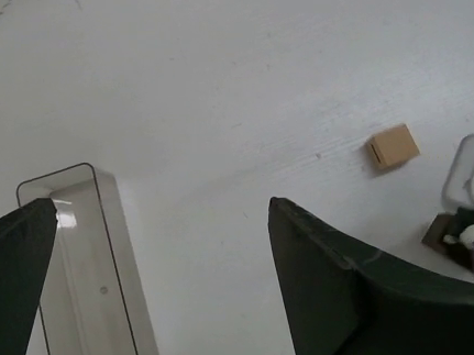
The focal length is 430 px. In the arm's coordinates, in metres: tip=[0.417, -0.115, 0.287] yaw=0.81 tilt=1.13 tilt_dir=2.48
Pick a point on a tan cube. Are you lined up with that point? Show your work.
Tan cube: pixel (390, 147)
Where the gripper would land if it went straight down: (228, 240)
Offset right in the image ≈ 0.145 m
Offset up in the image ≈ 0.074 m
Image right, in the arm's axes = (cos(yaw), sin(yaw)) = (cos(0.81), sin(0.81)) = (0.689, 0.724)
Image up, in the arm's axes = (-sin(yaw), cos(yaw)) = (-0.724, 0.689)
Move = offset right × image right + offset up × image up = 0.145 × (0.689, 0.724) + 0.074 × (-0.724, 0.689) = (0.046, 0.156) m
Target = tip + move = (0.417, -0.115) + (0.046, 0.156) = (0.463, 0.041) m
Length of the move = √(0.046² + 0.156²) = 0.163 m
Lined up (within 0.02 m)? 0.163 ≥ 0.02, so no
